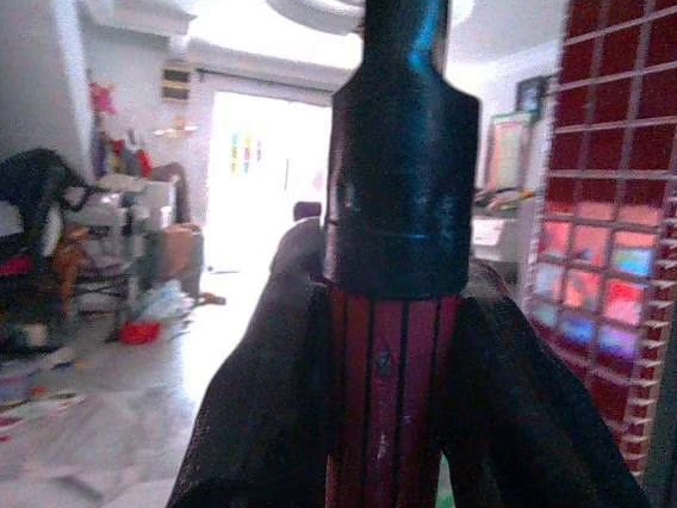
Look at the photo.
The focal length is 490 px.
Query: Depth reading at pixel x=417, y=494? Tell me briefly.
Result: The distance between the lens and pixel x=417, y=494 is 7.4 centimetres.
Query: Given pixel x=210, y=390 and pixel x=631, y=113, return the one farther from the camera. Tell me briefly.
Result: Of pixel x=210, y=390 and pixel x=631, y=113, the more distant from the viewpoint is pixel x=631, y=113.
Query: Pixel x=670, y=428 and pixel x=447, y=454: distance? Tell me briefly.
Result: The 3D distance between pixel x=670, y=428 and pixel x=447, y=454 comes to 50.7 centimetres.
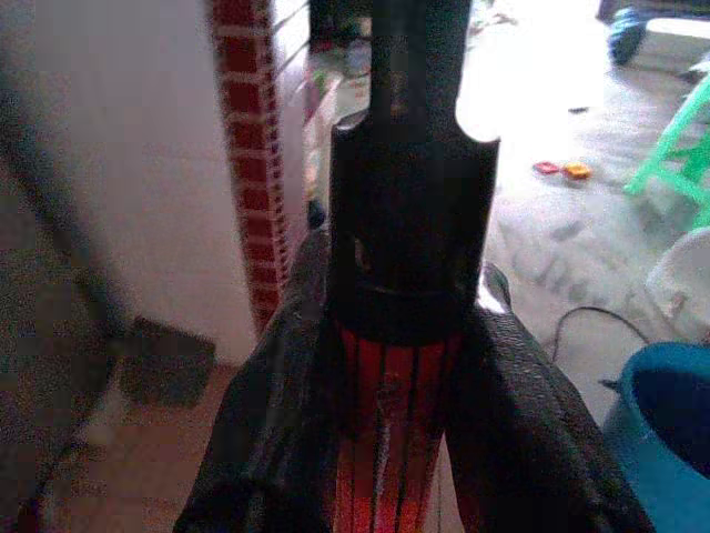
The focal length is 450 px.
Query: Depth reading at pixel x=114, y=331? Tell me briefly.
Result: The distance between the lens and pixel x=114, y=331 is 92.2 centimetres.
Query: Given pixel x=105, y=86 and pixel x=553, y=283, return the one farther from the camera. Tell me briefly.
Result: Of pixel x=105, y=86 and pixel x=553, y=283, the more distant from the viewpoint is pixel x=553, y=283.
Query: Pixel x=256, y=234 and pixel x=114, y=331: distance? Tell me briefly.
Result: The 3D distance between pixel x=256, y=234 and pixel x=114, y=331 comes to 46.0 centimetres.
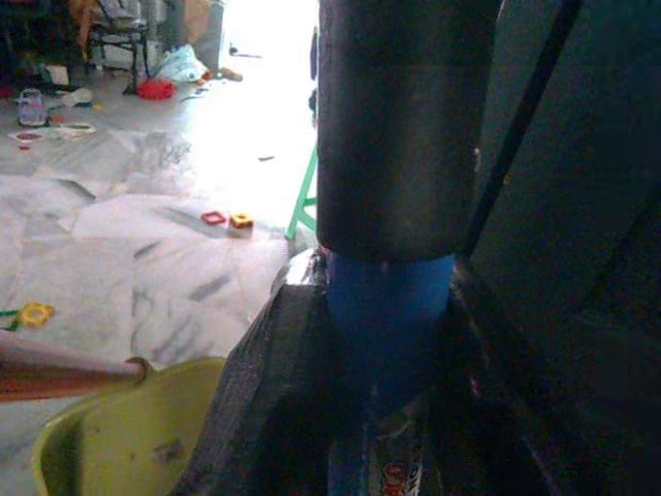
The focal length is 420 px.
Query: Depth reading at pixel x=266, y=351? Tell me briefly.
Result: The distance between the lens and pixel x=266, y=351 is 6.0 centimetres.
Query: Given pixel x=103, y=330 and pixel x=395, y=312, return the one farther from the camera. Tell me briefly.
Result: Of pixel x=103, y=330 and pixel x=395, y=312, the more distant from the viewpoint is pixel x=103, y=330.
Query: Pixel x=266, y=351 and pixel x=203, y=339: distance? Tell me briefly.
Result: The 3D distance between pixel x=266, y=351 and pixel x=203, y=339 comes to 108.9 centimetres.
